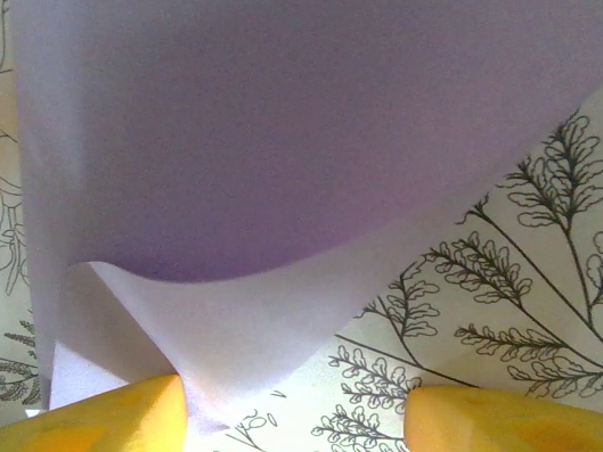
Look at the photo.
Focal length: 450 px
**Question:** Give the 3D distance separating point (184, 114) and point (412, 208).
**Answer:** Just about 4.1 centimeters.

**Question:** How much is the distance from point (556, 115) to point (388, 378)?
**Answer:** 5.6 centimeters or so.

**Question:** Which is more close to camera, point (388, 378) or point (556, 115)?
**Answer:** Point (556, 115) is nearer.

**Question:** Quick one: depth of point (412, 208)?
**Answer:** 7.1 centimeters.

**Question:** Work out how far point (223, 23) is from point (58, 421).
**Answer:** 6.9 centimeters

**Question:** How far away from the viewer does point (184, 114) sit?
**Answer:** It's about 7.4 centimeters away.

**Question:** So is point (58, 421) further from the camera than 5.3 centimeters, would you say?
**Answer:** yes

